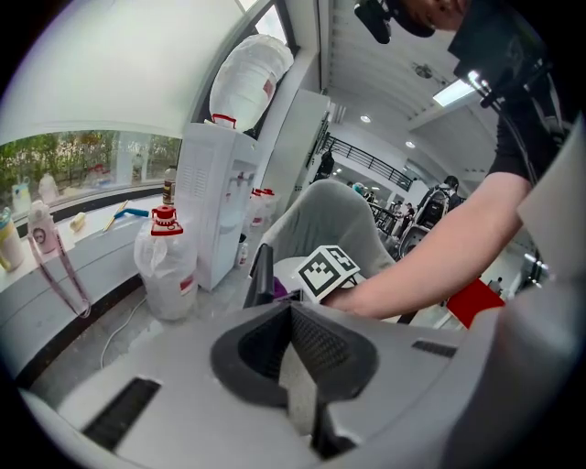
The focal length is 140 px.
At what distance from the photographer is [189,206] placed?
530 millimetres

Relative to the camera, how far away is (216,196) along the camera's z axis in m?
0.503

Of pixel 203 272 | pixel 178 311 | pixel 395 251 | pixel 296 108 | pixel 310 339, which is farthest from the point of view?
pixel 395 251

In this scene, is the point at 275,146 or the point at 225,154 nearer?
the point at 225,154

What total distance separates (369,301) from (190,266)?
0.650m

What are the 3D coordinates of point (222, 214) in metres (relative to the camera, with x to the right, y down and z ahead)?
(-0.303, -0.092, 0.562)

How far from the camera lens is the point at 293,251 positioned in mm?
434

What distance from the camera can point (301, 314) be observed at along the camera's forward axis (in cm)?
9.1

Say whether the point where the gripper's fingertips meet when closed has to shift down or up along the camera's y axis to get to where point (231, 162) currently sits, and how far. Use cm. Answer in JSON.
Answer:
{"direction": "up", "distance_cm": 33.0}

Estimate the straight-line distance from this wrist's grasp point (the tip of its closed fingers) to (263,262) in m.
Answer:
0.106

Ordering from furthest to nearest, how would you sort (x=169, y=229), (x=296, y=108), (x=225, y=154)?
(x=296, y=108) > (x=225, y=154) > (x=169, y=229)

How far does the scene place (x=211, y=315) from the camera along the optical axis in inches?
25.03

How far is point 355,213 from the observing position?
0.470 m

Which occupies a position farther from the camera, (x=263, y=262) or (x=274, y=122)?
(x=274, y=122)

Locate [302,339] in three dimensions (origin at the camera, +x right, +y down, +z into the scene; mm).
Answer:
(8, 77, 88)

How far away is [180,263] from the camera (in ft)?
1.454

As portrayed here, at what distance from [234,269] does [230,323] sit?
3.365 feet

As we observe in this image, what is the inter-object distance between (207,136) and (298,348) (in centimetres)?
66.0

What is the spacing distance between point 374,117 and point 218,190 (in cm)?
743.9

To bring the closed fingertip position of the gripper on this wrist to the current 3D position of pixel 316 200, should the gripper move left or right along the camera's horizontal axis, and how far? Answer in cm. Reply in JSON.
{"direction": "right", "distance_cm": 6.8}

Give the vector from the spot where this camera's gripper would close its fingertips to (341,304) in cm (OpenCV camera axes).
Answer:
(7.2, 5.8, 9.3)

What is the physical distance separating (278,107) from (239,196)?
1.538 m

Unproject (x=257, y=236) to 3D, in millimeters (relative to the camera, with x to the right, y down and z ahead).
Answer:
(-389, 11, 1560)

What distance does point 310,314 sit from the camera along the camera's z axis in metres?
0.087

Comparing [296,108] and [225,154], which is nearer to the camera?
[225,154]

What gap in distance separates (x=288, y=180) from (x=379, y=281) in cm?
163.4

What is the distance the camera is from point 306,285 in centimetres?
21.2
